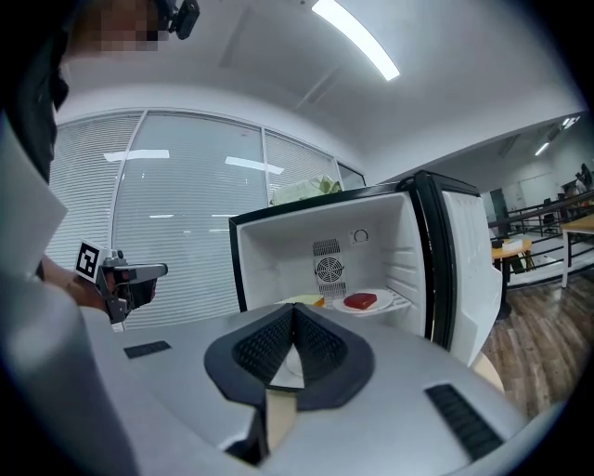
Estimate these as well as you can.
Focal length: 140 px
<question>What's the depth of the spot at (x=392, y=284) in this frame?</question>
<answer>About 351 mm.</answer>
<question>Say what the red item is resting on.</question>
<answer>A white plate</answer>
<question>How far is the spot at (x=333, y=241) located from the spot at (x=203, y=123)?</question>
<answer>About 1434 mm.</answer>
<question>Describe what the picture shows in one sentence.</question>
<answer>A wide-angle view past a gripper's dark jaws shows a small open fridge with a few items inside, in a room with glass partitions and window blinds.</answer>
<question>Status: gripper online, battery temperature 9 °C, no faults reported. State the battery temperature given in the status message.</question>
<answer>9 °C</answer>
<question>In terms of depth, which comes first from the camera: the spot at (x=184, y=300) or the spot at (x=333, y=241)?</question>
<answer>The spot at (x=333, y=241).</answer>
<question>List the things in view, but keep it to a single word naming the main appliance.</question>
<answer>Fridge</answer>
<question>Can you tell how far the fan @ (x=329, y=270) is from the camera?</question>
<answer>About 457 mm.</answer>
